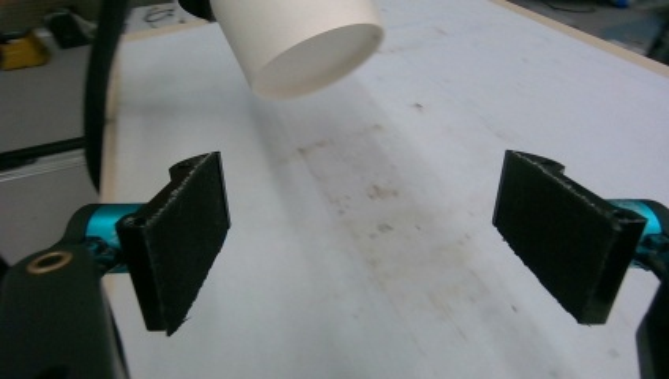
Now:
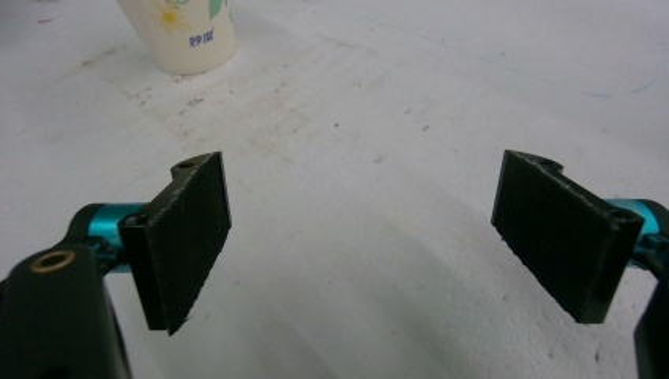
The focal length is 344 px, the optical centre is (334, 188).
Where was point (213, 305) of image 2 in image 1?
out of view
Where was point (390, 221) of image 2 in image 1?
out of view
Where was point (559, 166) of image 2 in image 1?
on the gripper
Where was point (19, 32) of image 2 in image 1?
[257, 102]
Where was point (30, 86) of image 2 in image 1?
[259, 162]
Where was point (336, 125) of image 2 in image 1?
[514, 308]
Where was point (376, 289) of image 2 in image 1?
out of view
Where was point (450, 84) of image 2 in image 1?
hidden
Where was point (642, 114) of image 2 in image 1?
out of view
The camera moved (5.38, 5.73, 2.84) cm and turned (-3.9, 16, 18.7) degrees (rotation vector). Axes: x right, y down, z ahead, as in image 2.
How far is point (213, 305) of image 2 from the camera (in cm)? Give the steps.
Match in image 1: out of view, so can't triangulate
Estimated depth ≈ 12.1 cm
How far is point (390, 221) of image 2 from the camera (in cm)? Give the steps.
Match in image 1: out of view, so can't triangulate
Estimated depth ≈ 13.8 cm
